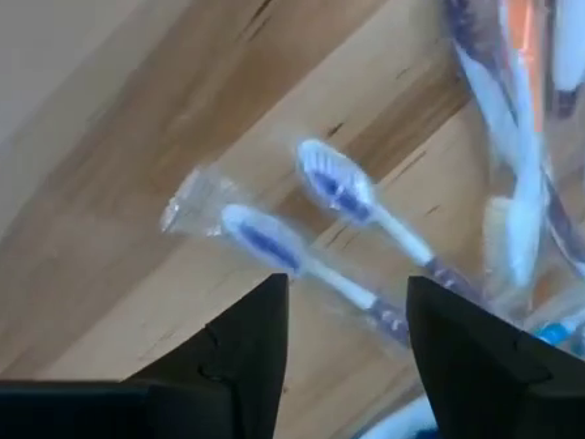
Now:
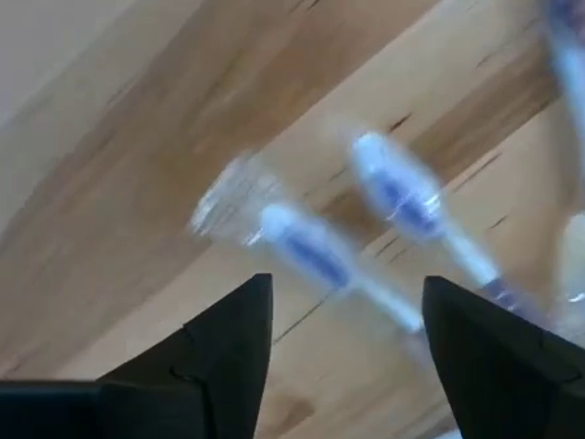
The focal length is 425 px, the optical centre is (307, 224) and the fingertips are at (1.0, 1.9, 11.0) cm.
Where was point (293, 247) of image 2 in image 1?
[252, 240]
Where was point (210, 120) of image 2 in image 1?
[174, 136]
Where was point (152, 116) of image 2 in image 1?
[124, 134]
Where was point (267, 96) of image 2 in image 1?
[222, 111]
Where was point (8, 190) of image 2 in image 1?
[2, 204]
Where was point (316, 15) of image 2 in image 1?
[259, 42]
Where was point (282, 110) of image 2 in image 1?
[235, 124]
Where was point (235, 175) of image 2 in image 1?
[198, 181]
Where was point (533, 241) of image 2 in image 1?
[460, 224]
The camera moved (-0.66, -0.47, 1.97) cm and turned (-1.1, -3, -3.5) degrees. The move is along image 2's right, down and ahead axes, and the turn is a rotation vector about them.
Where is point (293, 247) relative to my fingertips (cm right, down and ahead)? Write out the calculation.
In image 1: (252, 240)
Lens distortion: small
Without the rotation = (252, 240) rotated by (1.1, 3, 3.5) degrees = (274, 229)
Shift in x = 274 − 293 = -19 px
Pixels from centre = 274 − 307 = -33 px
Depth = (focal length × move right − pixels from centre × move ahead) ÷ shift = (425 × (-0.66) − (-33) × 1.97) ÷ (-19) = (-280.5 − (-65.01)) ÷ (-19) = -215.49 ÷ (-19) = 11.3 cm
Right of the camera = (x − centre x) × depth ÷ focal length = (293 − 307) × 11.3 ÷ 425 = -0.4 cm
Down from the camera = (y − centre y) × depth ÷ focal length = (247 − 224) × 11.3 ÷ 425 = 0.6 cm
Offset = (right, down, depth) − fingertips = (-0.4, 0.6, 11.3) − (1.0, 1.9, 11.0) = (-1.4, -1.3, 0.3) cm
Is that point where the fingertips would close? maybe
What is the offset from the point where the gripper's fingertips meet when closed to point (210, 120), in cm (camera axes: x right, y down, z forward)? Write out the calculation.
In image 1: (174, 136)
Lens distortion: small
Without the rotation = (174, 136) rotated by (1.1, 3, 3.5) degrees = (203, 122)
Shift in x = 203 − 210 = -7 px, too small to triangulate
Depth by eye ≈ 10.0 cm
Right of the camera = (x − centre x) × depth ÷ focal length = (210 − 307) × 10.0 ÷ 425 = -2.3 cm
Down from the camera = (y − centre y) × depth ÷ focal length = (120 − 224) × 10.0 ÷ 425 = -2.4 cm
Offset = (right, down, depth) − fingertips = (-2.3, -2.4, 10.0) − (1.0, 1.9, 11.0) = (-3.3, -4.3, -1.0) cm
Is that point where the fingertips would close? no
